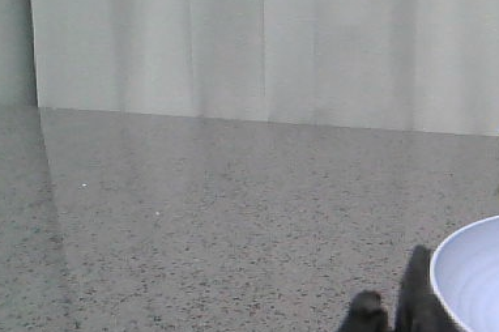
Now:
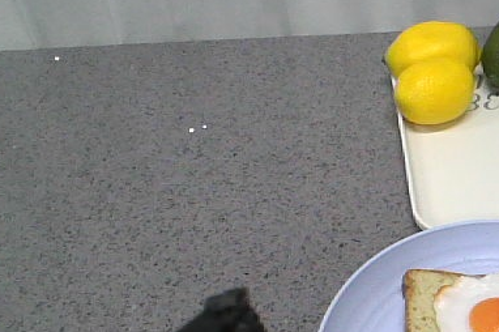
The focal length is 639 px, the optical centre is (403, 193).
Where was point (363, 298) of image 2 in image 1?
[481, 246]
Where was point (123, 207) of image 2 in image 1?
[253, 196]
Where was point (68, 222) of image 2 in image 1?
[204, 198]
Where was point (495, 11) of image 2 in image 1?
out of view
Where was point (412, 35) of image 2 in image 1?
out of view
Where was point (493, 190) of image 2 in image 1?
out of view
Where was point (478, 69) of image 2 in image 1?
out of view
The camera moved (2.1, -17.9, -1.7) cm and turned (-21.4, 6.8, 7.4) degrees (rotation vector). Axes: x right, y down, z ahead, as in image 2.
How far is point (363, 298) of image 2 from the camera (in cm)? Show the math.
Match in image 1: (481, 246)
Lens distortion: small
With the camera's turn undone = (481, 246) rotated by (21.4, -6.8, -7.4) degrees = (396, -3)
Disparity in y = -3 - 298 = -301 px
Pixels from centre = -3 - 193 = -196 px
Depth = (focal length · move down - pixels from centre · move ahead) / disparity = (639 · (-17.9) - (-196) · (-1.7)) / (-301) = (-11438.1 - 333.2) / (-301) = -11771.3 / (-301) = 39.1 cm
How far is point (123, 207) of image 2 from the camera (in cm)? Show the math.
Match in image 1: (253, 196)
Lens distortion: small
With the camera's turn undone = (253, 196) rotated by (21.4, -6.8, -7.4) degrees = (142, -31)
Disparity in y = -31 - 207 = -238 px
Pixels from centre = -31 - 193 = -224 px
Depth = (focal length · move down - pixels from centre · move ahead) / disparity = (639 · (-17.9) - (-224) · (-1.7)) / (-238) = (-11438.1 - 380.8) / (-238) = -11818.9 / (-238) = 49.7 cm
